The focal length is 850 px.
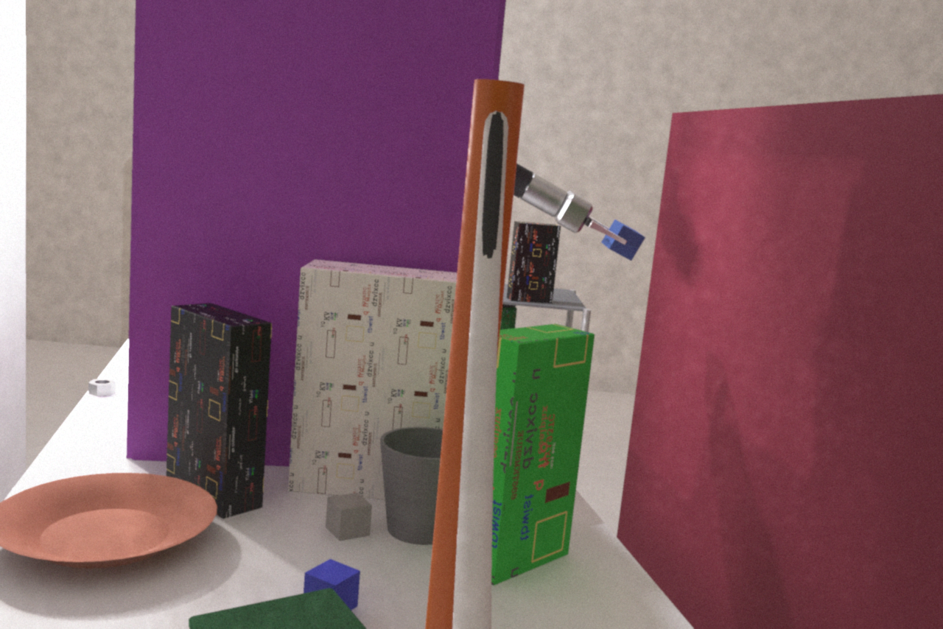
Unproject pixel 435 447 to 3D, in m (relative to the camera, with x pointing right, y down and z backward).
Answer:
(-0.031, 0.114, -0.730)

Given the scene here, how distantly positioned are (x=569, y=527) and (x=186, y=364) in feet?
1.129

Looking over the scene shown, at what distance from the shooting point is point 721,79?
4054 millimetres

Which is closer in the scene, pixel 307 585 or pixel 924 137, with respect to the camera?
pixel 307 585

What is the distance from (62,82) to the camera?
4075 mm

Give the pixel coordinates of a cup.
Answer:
(411,482)

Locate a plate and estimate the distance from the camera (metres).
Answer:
(104, 518), 0.667 metres

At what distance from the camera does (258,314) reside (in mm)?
789

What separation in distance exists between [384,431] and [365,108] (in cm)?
28.9

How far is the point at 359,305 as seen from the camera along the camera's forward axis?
0.731m

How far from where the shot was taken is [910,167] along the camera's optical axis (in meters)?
0.908

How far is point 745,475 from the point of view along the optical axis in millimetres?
1188

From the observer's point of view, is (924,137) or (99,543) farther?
(924,137)

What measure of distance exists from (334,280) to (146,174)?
196mm

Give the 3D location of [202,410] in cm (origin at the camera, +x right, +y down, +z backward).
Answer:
(-22.2, 7.9, -70.3)

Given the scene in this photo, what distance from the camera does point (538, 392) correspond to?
620 mm

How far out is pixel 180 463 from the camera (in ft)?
2.405

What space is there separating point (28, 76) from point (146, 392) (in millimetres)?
3938
